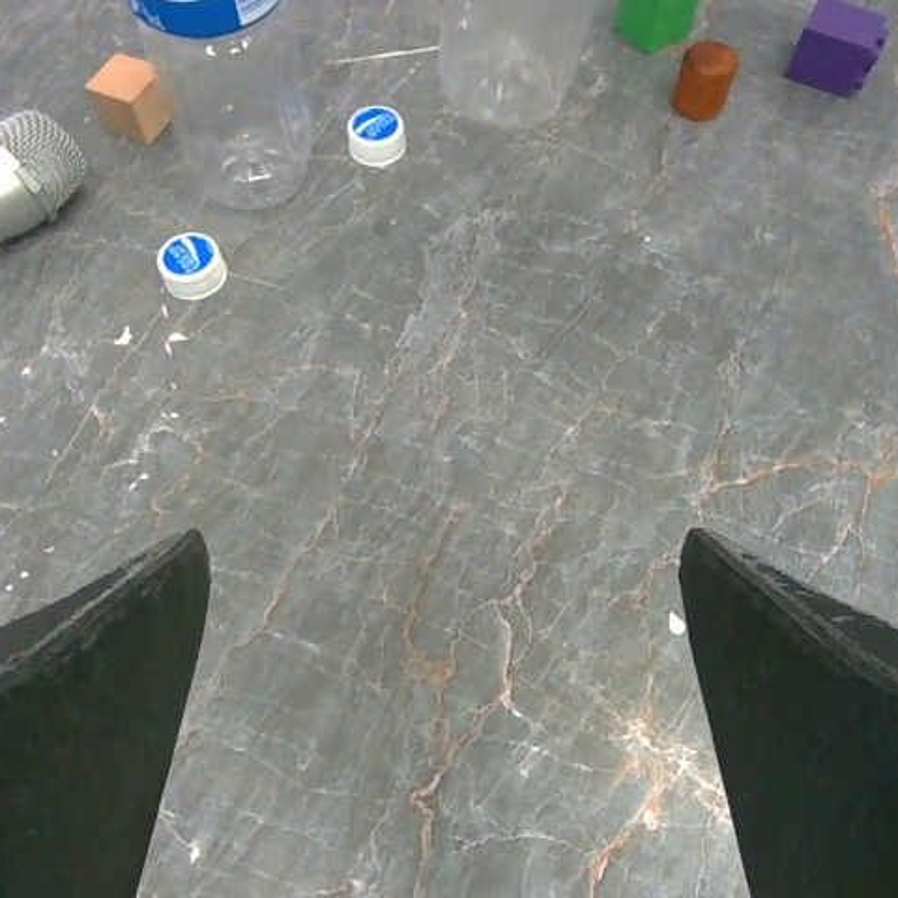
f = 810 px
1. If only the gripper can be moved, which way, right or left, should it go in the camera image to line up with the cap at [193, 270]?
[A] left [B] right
[A]
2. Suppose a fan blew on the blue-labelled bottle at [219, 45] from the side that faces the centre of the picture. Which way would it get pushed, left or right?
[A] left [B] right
[A]
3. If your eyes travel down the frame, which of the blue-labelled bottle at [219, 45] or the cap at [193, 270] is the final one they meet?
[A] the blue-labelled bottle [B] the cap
[B]
